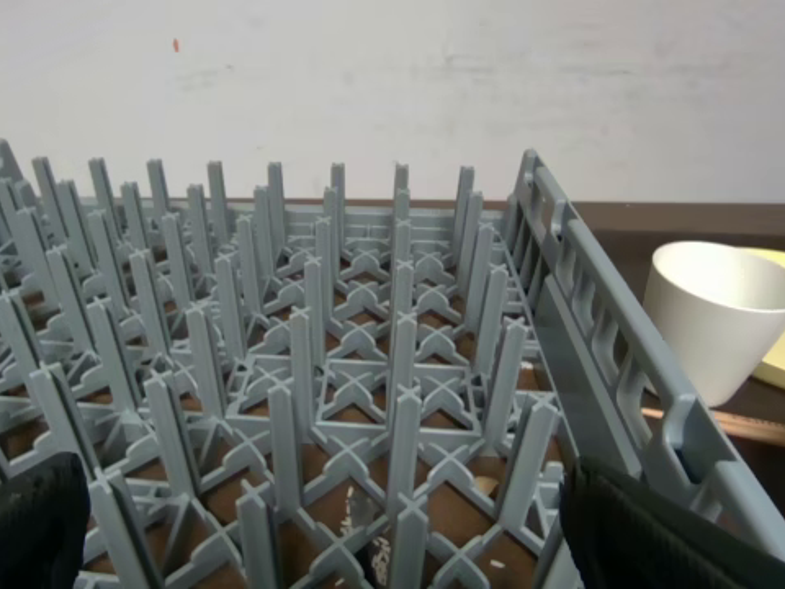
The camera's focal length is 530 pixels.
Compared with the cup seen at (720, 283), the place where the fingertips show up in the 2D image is lower.
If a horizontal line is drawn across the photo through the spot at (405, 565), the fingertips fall above it.
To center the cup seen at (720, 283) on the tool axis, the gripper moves 25 centimeters right and 7 centimeters down.
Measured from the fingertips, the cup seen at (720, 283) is 34 centimeters away.
